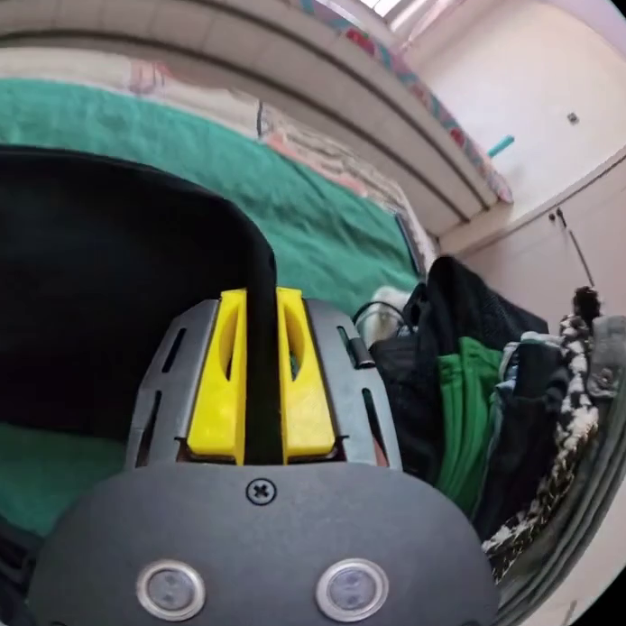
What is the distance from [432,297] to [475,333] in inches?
6.14

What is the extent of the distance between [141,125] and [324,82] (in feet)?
7.71

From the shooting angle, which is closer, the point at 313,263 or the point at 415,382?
the point at 415,382

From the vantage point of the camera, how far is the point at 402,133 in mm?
2723

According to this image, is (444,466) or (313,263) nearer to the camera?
(444,466)

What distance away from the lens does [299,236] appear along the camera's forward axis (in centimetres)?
92.2

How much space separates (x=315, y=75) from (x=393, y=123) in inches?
45.76

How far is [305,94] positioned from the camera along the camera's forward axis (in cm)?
211.2

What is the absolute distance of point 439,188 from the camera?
3.75m

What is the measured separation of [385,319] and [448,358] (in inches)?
16.25

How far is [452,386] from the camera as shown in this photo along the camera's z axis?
492 mm

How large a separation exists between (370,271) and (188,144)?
0.91 metres

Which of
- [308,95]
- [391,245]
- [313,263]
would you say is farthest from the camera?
[308,95]

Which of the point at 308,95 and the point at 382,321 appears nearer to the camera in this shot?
the point at 382,321

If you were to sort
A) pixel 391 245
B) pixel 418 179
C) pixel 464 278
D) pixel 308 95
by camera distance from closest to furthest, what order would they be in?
pixel 464 278
pixel 391 245
pixel 308 95
pixel 418 179

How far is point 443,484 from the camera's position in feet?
1.35

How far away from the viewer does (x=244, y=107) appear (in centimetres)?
108.6

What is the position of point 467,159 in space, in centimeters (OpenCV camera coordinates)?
(252.7, -231.3, 320.2)

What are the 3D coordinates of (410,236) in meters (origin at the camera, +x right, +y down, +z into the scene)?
(0.652, -0.485, 1.576)

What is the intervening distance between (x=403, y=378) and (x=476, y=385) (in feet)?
0.56

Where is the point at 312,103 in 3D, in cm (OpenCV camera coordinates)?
(9.3, -227.7, 223.0)

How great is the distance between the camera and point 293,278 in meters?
0.83

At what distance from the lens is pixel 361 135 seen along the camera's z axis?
107.00 inches
